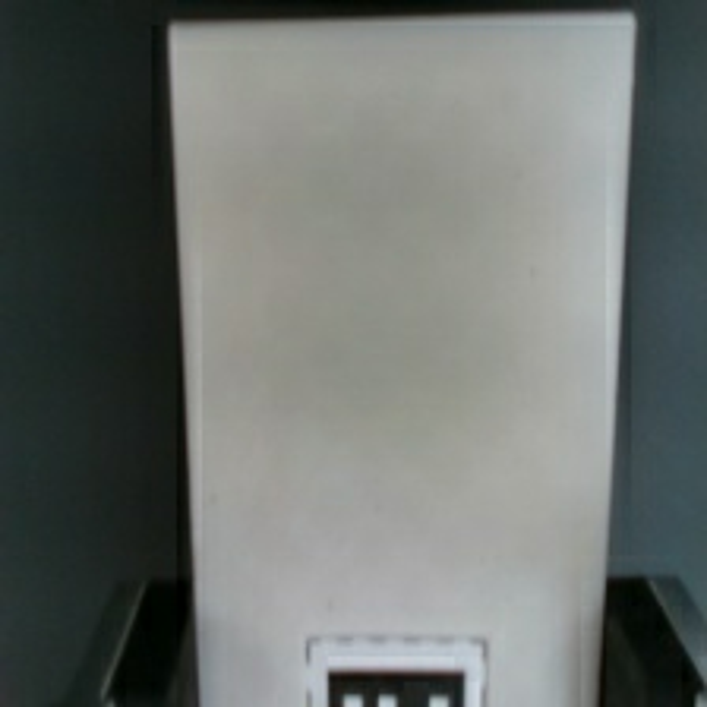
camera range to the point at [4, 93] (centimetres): 11
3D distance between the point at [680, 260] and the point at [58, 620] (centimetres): 16
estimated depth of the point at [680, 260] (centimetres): 11
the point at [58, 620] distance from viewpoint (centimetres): 13
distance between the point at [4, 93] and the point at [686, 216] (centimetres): 16
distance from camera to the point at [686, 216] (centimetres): 11
